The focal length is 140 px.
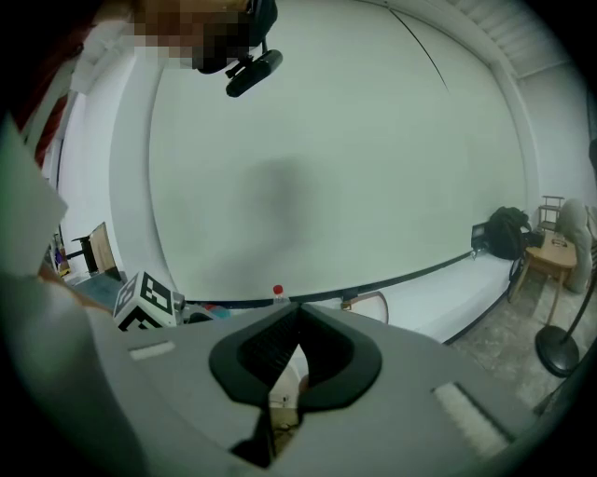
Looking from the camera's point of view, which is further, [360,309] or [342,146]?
[360,309]

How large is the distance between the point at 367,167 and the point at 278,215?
15.08 inches

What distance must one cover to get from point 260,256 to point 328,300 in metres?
0.40

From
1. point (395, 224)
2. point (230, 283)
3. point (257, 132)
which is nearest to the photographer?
point (257, 132)

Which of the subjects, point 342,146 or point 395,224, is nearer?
point 342,146

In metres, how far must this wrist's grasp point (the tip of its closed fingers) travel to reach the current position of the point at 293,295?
0.51

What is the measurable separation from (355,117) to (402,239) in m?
0.53

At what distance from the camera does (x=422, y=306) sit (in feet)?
1.51

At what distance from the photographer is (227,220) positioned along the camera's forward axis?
51.3cm

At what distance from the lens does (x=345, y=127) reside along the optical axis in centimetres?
43.3

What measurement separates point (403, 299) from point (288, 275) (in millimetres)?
547

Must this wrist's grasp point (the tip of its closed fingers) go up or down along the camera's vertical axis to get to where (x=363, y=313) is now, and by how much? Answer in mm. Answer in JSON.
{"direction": "down", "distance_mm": 277}

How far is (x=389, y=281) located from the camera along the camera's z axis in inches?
25.85

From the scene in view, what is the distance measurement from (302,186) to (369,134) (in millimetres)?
339

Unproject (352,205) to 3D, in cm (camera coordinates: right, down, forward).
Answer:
(19.4, -11.7, 49.7)

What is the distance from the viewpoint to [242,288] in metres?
0.57

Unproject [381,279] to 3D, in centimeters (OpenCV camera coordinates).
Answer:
(35.9, 19.1, 55.7)

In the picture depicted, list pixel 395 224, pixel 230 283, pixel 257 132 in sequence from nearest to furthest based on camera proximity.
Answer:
pixel 257 132
pixel 395 224
pixel 230 283

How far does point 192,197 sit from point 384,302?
3.138 ft

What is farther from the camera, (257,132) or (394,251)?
(394,251)

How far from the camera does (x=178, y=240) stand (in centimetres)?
53.2

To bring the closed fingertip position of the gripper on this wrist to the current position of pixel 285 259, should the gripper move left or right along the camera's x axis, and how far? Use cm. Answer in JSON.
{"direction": "left", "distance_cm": 4.8}

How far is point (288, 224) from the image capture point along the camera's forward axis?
514 millimetres

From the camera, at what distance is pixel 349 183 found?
1.575ft

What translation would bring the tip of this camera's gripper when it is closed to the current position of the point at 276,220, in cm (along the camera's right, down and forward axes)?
(-7.9, -11.4, 40.4)

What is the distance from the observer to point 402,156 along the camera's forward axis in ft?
1.47

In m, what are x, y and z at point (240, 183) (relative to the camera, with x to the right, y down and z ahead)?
(-0.222, -0.198, 0.483)
